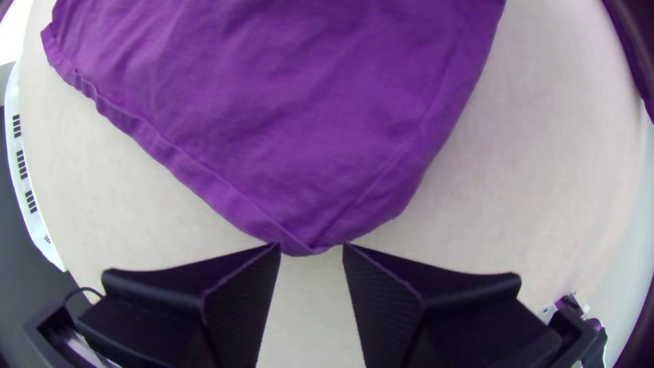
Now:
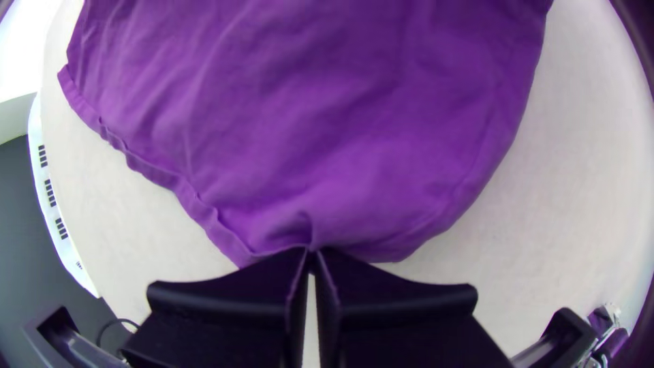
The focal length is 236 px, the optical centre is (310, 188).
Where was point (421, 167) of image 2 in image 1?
[370, 101]
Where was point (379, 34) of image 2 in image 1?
out of view
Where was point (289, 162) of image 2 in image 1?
[244, 93]
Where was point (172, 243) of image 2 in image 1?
[131, 193]
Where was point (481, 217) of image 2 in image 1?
[436, 165]
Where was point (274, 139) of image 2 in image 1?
[233, 72]
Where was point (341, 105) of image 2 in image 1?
[296, 43]
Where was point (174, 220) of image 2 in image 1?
[134, 167]
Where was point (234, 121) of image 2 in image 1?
[198, 58]
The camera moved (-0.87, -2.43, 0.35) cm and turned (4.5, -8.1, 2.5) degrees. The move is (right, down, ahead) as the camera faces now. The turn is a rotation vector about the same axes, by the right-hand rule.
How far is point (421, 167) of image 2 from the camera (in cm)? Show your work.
Same point in image 1: (370, 101)
Lens distortion: too large to triangulate
Depth ≈ 9.5 cm
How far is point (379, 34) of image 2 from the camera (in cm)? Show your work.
Same point in image 1: out of view, so can't triangulate
Depth ≈ 8.3 cm
